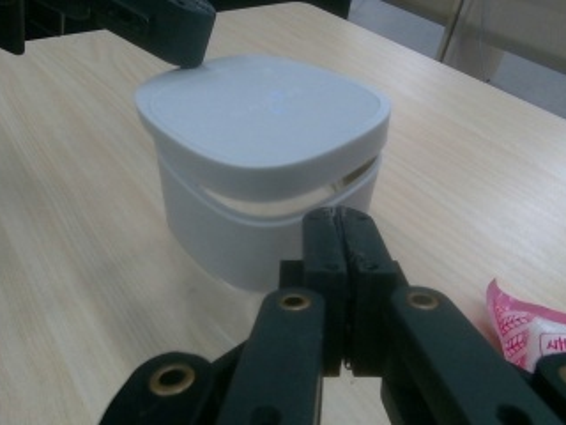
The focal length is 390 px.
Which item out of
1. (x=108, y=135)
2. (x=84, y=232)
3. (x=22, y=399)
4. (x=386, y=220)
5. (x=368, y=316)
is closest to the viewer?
(x=368, y=316)

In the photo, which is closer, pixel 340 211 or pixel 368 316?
pixel 368 316

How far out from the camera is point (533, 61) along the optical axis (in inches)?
55.77

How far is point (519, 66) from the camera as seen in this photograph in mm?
2048

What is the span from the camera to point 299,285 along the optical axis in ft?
0.290

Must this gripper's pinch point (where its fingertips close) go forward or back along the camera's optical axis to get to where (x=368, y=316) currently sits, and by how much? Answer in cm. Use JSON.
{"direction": "back", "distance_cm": 3.5}

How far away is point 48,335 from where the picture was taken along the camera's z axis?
189 mm

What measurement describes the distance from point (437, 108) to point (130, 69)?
0.317 m

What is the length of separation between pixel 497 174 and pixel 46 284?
333mm

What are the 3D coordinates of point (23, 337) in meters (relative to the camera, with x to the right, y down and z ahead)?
(-0.125, 0.060, 0.188)

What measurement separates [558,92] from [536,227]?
7.180ft

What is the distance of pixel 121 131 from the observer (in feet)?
1.037

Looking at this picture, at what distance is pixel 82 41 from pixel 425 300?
1.593 feet

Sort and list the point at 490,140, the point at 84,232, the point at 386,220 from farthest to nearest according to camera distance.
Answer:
1. the point at 490,140
2. the point at 386,220
3. the point at 84,232

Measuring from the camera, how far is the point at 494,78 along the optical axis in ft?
6.681

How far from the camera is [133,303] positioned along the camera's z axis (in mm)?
205

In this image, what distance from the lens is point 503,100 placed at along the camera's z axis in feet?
1.379

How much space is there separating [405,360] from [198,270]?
0.176 meters

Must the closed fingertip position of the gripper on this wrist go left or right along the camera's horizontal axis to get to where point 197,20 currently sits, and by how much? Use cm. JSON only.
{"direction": "left", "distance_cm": 4.5}

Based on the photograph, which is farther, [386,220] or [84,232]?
[386,220]

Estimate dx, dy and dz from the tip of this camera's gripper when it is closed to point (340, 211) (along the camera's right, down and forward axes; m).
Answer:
(0.005, -0.009, 0.006)

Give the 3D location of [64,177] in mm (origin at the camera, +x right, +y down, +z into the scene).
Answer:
(-152, -24, 272)

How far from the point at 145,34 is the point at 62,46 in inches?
13.99

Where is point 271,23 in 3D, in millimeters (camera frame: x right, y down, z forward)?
(-15, -253, 515)

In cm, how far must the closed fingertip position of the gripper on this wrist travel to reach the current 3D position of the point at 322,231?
1.6

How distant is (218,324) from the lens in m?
0.199

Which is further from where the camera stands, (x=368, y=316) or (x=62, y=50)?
(x=62, y=50)
